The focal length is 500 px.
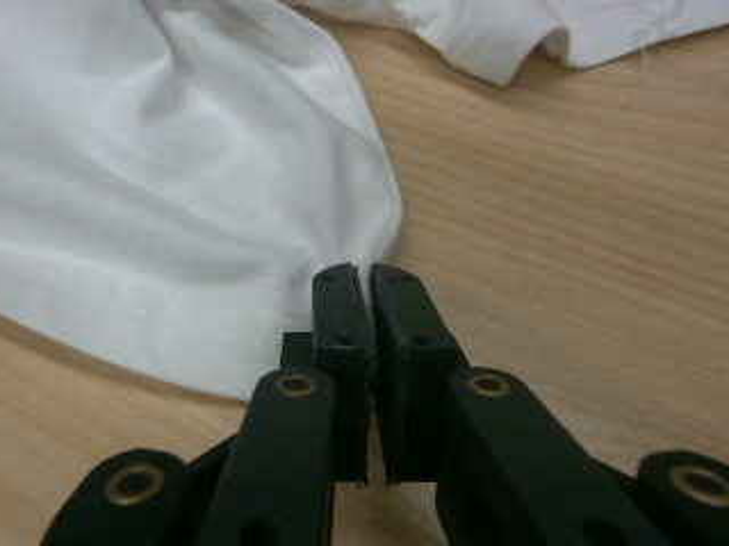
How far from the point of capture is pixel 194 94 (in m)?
0.132

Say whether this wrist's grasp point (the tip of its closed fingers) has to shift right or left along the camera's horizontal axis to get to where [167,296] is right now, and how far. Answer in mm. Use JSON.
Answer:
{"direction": "left", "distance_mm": 37}

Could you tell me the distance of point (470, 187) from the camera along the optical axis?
0.448 ft

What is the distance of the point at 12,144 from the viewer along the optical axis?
0.118m

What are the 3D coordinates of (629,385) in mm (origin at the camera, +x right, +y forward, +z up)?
(58, 115, -25)

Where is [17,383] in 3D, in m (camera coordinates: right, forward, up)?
(-0.079, 0.105, -0.025)

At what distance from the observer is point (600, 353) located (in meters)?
0.118

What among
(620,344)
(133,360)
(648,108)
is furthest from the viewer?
(648,108)

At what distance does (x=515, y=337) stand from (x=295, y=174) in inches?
2.52

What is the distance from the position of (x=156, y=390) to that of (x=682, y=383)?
0.377ft

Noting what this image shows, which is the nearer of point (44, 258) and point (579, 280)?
point (44, 258)

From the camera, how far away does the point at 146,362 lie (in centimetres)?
9.3

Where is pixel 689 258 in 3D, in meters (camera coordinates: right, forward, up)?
(0.080, 0.131, 0.004)

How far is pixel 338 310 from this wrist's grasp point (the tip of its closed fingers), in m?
0.030

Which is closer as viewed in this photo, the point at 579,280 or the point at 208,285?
the point at 208,285

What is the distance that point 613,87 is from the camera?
156 millimetres

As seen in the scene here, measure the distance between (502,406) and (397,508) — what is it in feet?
0.153

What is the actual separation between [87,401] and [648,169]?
0.155 m

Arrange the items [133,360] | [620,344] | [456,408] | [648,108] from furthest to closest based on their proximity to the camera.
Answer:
[648,108] → [620,344] → [133,360] → [456,408]

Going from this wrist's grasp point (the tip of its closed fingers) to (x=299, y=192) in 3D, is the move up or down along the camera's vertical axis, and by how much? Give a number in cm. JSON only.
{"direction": "up", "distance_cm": 2.5}

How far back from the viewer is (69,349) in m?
0.102

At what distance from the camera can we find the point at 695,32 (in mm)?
169

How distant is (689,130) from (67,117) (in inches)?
6.81

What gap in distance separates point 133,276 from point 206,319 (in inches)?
0.73

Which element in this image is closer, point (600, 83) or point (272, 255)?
point (272, 255)

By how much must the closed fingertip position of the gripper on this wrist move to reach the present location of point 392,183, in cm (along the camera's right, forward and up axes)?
(0.9, 1.0, 2.8)

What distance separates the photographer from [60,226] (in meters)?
0.103
